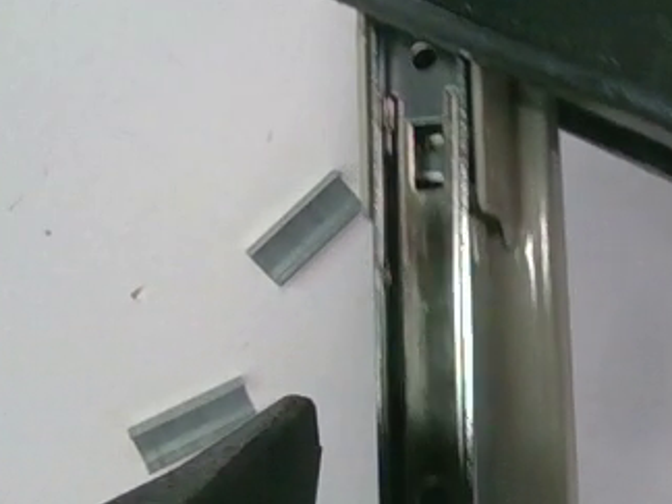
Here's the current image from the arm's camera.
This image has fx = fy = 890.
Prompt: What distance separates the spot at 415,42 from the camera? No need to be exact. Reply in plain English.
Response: Looking through the camera, the spot at 415,42 is about 14cm away.

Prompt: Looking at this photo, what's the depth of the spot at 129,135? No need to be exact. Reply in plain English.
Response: The range from the camera to the spot at 129,135 is 25cm.

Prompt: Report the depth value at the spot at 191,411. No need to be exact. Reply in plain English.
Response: The z-distance from the camera to the spot at 191,411 is 27cm.

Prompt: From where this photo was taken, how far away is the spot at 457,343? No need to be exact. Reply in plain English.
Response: The range from the camera to the spot at 457,343 is 13cm.

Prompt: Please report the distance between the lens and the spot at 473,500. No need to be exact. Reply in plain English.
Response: Relative to the camera, the spot at 473,500 sits at a depth of 13cm.

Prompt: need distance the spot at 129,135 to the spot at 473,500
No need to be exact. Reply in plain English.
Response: The straight-line distance between the spot at 129,135 and the spot at 473,500 is 16cm.

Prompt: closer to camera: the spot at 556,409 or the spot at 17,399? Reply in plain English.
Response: Of the spot at 17,399 and the spot at 556,409, the one nearer the lens is the spot at 556,409.

